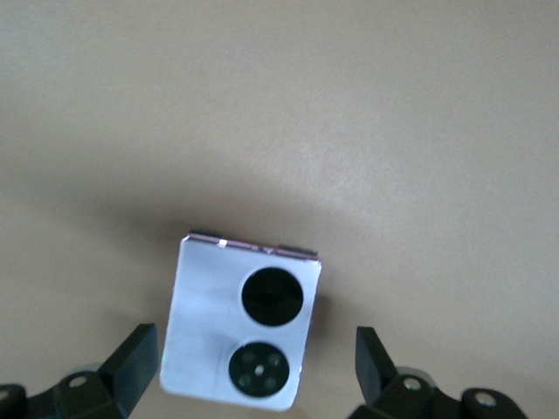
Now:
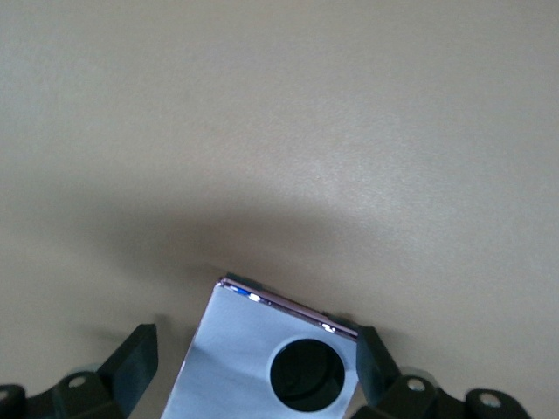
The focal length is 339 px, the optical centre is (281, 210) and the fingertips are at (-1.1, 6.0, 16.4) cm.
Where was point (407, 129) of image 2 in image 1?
[384, 125]
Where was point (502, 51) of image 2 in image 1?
[471, 71]
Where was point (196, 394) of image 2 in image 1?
[185, 333]
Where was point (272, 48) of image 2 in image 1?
[279, 40]
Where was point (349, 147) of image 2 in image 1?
[335, 135]
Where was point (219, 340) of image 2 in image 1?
[195, 284]
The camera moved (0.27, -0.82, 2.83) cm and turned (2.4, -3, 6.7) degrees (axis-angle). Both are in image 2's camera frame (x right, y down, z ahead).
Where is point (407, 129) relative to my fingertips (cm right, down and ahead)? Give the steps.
Same point in image 1: (384, 125)
Lens distortion: small
With the camera's turn undone = (384, 125) rotated by (-2.4, 3, -6.7) degrees = (393, 126)
Parallax in x = 393 - 407 = -14 px
Pixels from centre = 393 - 281 = 112 px
Depth = (focal length * move right - pixels from centre * move ahead) / parallax = (339 * 0.27 - 112 * 2.83) / (-14) = (91.53 - 316.96) / (-14) = -225.43 / (-14) = 16.1 cm
Right of the camera = (x - centre x) * depth / focal length = (407 - 281) * 16.1 / 339 = 6.0 cm
Down from the camera = (y - centre y) * depth / focal length = (129 - 210) * 16.1 / 339 = -3.8 cm
From the fingertips = (right, down, depth) - fingertips = (6.0, -3.8, 16.1) - (-1.1, 6.0, 16.4) = (7.1, -9.8, -0.3) cm
Between the fingers? no
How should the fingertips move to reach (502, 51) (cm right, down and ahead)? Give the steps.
Same point in image 1: (471, 71)
Lens distortion: small
With the camera's turn undone = (471, 71) rotated by (-2.4, 3, -6.7) degrees = (474, 61)
Parallax in x = 474 - 502 = -28 px
Pixels from centre = 474 - 281 = 193 px
Depth = (focal length * move right - pixels from centre * move ahead) / parallax = (339 * 0.27 - 193 * 2.83) / (-28) = (91.53 - 546.19) / (-28) = -454.66 / (-28) = 16.2 cm
Right of the camera: about 10.7 cm
Down from the camera: about -7.7 cm
From the fingertips = (right, down, depth) - fingertips = (10.7, -7.7, 16.2) - (-1.1, 6.0, 16.4) = (11.8, -13.7, -0.2) cm
Between the fingers? no
